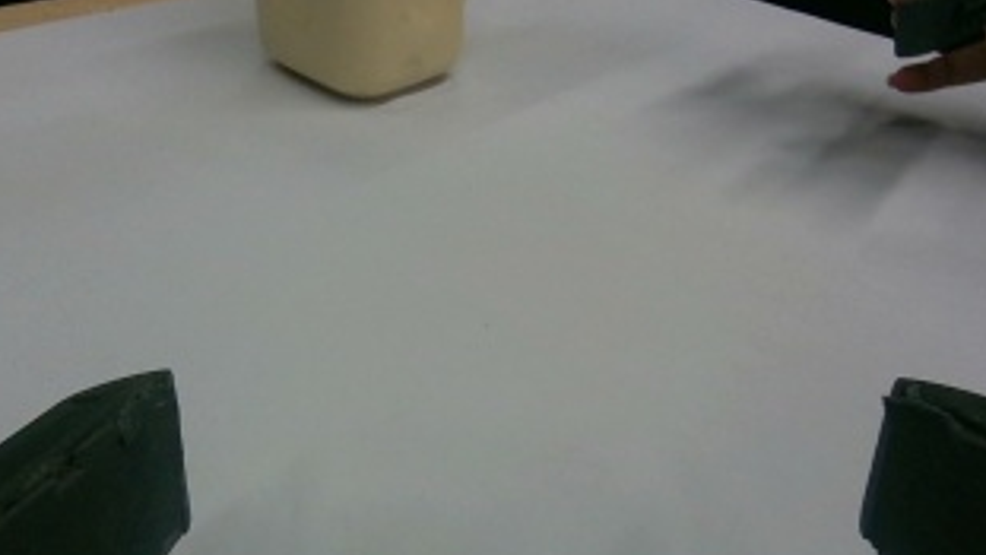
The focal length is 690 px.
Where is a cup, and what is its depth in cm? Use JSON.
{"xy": [363, 42], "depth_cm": 30.8}
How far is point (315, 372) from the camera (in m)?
0.203
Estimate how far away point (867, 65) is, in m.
0.449
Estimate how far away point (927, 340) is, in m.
0.245
